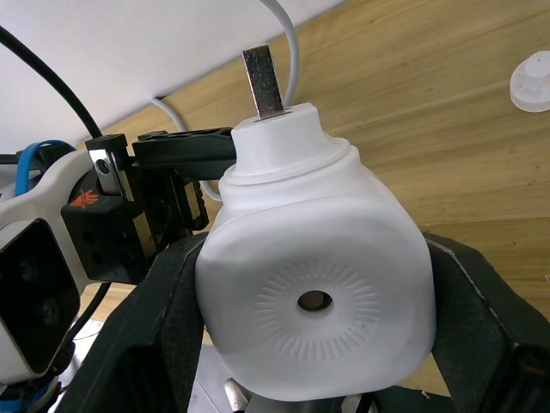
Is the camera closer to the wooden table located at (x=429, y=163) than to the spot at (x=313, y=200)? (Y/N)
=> N
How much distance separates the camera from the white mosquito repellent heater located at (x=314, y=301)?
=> 86 mm
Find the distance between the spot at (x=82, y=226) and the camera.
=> 127 mm
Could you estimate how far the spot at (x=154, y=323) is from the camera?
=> 61 mm
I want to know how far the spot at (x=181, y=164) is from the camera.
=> 137 mm
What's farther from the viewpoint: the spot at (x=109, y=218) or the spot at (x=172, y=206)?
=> the spot at (x=172, y=206)
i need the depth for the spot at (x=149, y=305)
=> 65 mm
